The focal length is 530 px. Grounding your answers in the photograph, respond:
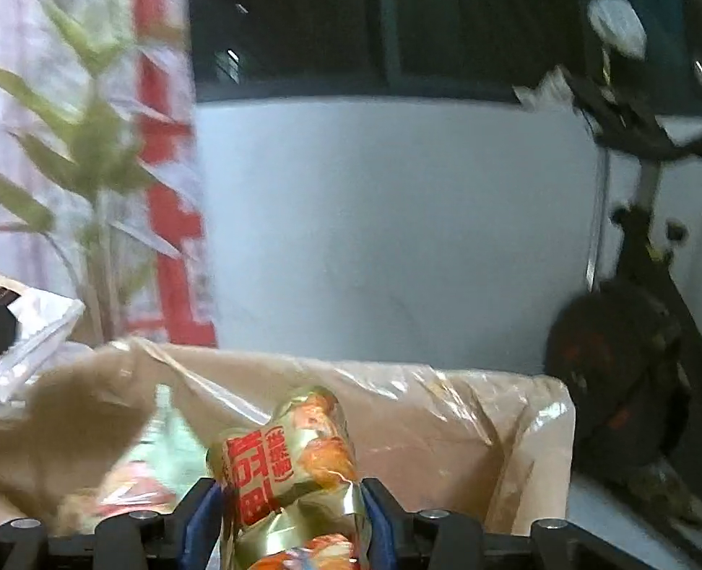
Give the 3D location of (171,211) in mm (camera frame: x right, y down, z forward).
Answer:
(-280, -121, 818)

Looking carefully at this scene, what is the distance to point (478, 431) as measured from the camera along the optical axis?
10.68 inches

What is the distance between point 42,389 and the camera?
28.3 centimetres

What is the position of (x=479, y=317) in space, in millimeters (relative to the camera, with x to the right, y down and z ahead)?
(347, 80, 1428)

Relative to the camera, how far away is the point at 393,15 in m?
1.342

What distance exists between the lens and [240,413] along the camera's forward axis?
12.60 inches

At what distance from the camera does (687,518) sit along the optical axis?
1079 mm

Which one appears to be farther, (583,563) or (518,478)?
(518,478)

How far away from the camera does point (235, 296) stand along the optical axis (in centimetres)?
118.6

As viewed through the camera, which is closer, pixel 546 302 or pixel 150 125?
pixel 150 125

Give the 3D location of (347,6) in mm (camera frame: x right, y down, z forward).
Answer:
(10, -763, 1329)

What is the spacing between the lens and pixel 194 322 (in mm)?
874

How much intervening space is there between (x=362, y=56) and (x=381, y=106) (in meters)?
0.217

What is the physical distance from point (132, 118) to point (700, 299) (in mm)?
1325

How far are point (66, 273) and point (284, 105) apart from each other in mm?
674

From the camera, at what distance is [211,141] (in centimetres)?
111.2

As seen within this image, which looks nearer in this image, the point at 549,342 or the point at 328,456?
the point at 328,456

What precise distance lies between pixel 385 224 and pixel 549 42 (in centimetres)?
86.8

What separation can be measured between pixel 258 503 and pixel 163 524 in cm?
3.6

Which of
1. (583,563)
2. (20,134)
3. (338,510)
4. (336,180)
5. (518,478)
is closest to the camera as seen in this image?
(583,563)

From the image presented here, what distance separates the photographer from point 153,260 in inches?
31.42

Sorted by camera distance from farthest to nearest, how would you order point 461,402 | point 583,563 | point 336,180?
point 336,180, point 461,402, point 583,563

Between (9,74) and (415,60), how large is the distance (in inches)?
42.51
